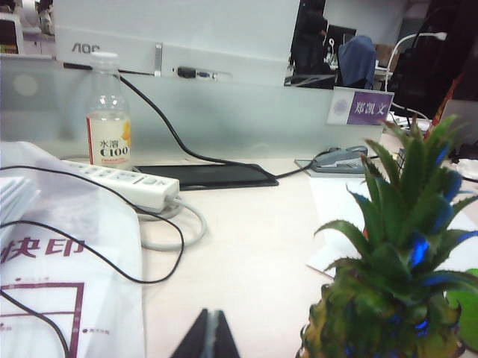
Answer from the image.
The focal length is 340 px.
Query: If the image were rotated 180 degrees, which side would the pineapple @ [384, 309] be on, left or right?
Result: left
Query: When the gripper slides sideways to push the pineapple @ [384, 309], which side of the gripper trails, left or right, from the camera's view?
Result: left
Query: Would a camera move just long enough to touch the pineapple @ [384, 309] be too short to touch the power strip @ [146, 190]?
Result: yes
